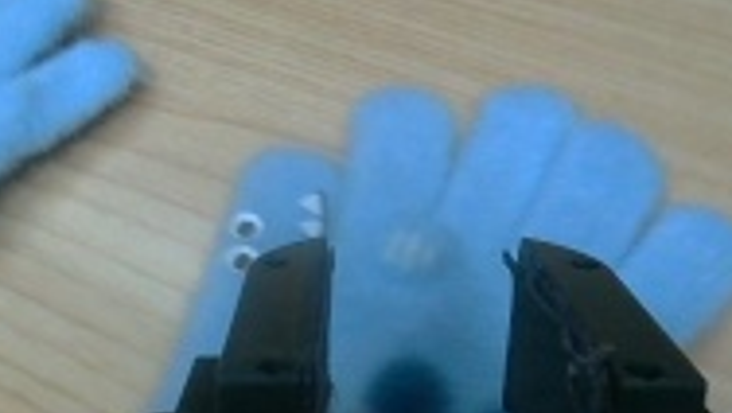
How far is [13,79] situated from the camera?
0.544 ft

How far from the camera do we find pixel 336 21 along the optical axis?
0.188 meters

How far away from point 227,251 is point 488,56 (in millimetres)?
70

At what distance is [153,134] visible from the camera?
171 millimetres

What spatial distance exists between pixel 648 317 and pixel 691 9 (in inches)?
4.85

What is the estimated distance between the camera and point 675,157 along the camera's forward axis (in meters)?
0.166

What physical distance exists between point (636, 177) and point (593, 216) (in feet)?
0.046

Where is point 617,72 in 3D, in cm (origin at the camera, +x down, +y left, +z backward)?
(-2.7, -5.1, -17.8)

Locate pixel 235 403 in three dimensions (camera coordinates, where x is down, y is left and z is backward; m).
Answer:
(0.017, 0.012, -0.073)

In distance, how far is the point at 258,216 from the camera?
15.9cm

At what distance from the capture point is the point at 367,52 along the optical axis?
0.183 meters

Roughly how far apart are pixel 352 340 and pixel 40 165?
7.7 centimetres

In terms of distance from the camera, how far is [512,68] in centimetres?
17.9

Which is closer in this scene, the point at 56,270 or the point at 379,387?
the point at 379,387

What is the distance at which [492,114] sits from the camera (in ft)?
0.555

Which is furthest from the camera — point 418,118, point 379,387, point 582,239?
point 418,118

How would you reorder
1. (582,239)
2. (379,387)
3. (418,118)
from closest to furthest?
(379,387) → (582,239) → (418,118)

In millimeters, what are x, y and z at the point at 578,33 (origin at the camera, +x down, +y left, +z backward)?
(-36, -45, -185)

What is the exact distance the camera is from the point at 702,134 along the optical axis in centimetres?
16.9

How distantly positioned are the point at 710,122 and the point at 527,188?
4.3 cm

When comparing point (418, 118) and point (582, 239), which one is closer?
point (582, 239)

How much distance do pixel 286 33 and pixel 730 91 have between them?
92mm

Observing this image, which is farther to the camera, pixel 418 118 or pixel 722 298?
pixel 418 118
